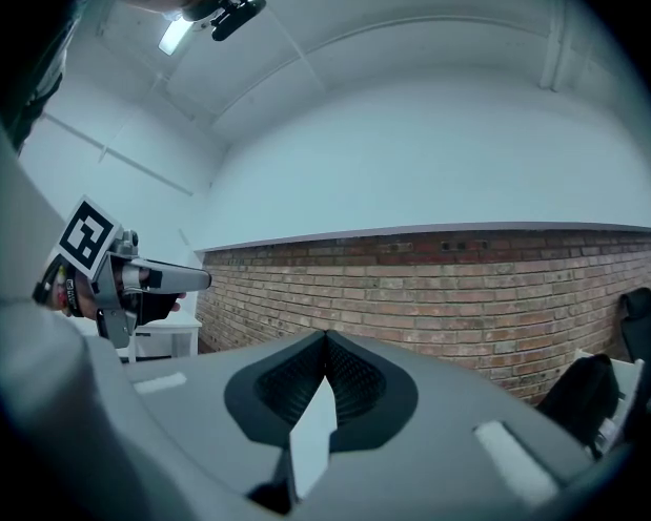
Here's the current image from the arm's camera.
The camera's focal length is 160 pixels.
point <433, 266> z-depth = 0.637 m
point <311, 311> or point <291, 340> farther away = point <311, 311>
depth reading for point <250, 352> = 0.075 m
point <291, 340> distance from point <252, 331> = 1.165 m
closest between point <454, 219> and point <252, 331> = point <454, 219>
